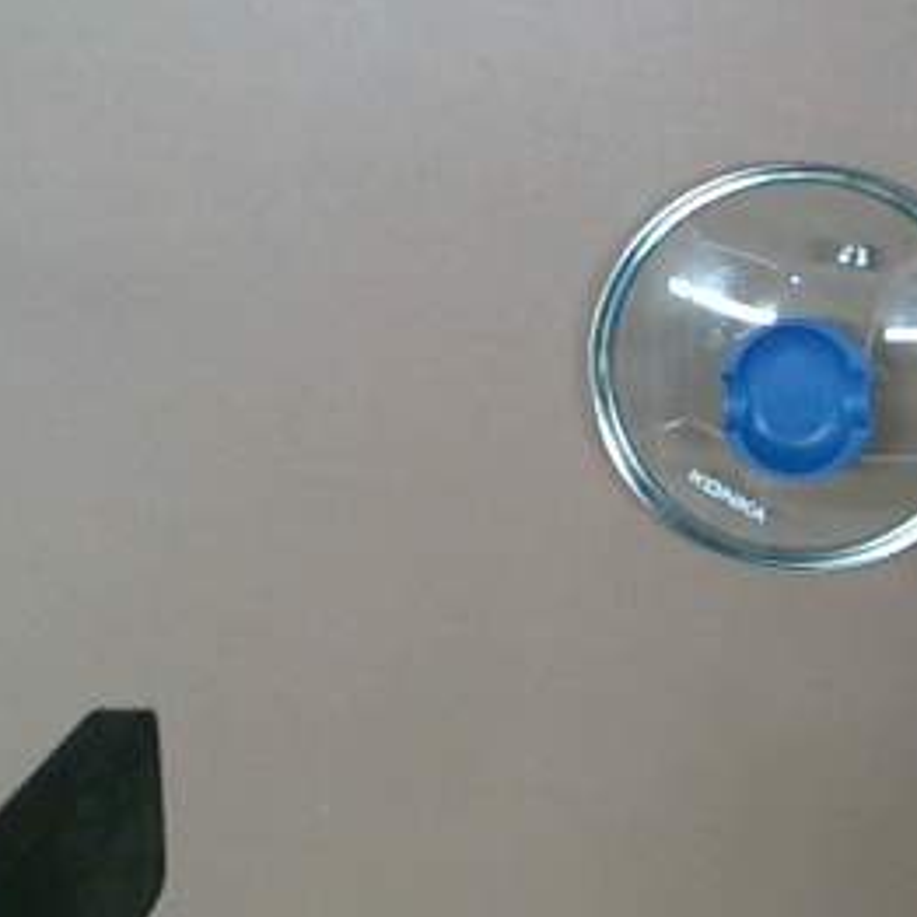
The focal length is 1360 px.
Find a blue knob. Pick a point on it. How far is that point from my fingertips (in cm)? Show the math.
Where the fingertips would meet: pixel (562, 800), depth ~ 16.4 cm
Blue knob: pixel (796, 379), depth ~ 51.4 cm
Ahead = object depth - fingertip depth = 51.4 - 16.4 = 35.0 cm
Right of the fingertips ~ 6.6 cm
Down from the fingertips ~ -2.8 cm
Total distance = sqrt(ahead**2 + right**2 + down**2) = sqrt(35.0**2 + 6.6**2 + (-2.8)**2) = 35.7 cm
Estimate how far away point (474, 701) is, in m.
0.604
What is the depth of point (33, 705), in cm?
62.9
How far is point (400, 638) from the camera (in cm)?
60.3
